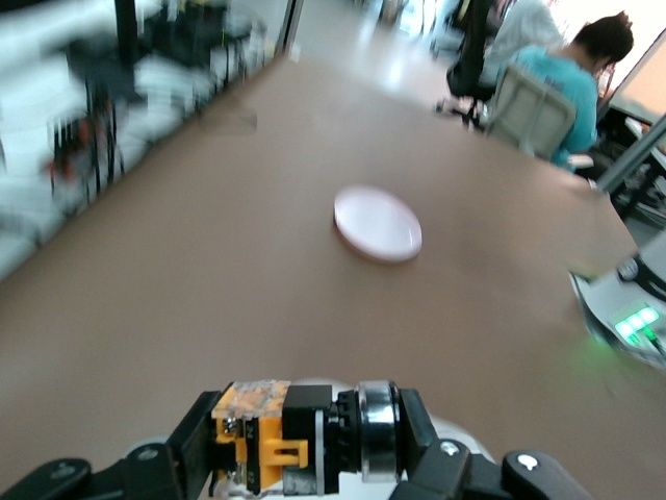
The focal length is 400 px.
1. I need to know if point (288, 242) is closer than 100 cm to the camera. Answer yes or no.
Yes.
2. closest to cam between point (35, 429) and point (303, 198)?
Point (35, 429).
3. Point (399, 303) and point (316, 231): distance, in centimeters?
21 cm.
